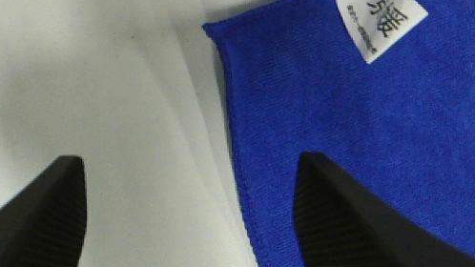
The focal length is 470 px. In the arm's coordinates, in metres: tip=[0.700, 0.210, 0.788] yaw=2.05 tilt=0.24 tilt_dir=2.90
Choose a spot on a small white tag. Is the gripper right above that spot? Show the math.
Small white tag: at (378, 11)
Where the gripper would land: (157, 112)
Error right in the image ≈ 0.086 m
Error up in the image ≈ 0.042 m
Image right, in the arm's axes = (cos(yaw), sin(yaw)) = (cos(2.05), sin(2.05)) = (-0.461, 0.887)
Image up, in the arm's axes = (-sin(yaw), cos(yaw)) = (-0.887, -0.461)
Move = error right × image right + error up × image up = 0.086 × (-0.461, 0.887) + 0.042 × (-0.887, -0.461) = (-0.077, 0.057) m
Target = tip + move = (0.700, 0.210) + (-0.077, 0.057) = (0.623, 0.267) m
Length of the move = √((-0.077)² + 0.057²) = 0.096 m
Lined up (within 0.02 m)? 0.096 ≥ 0.02, so no
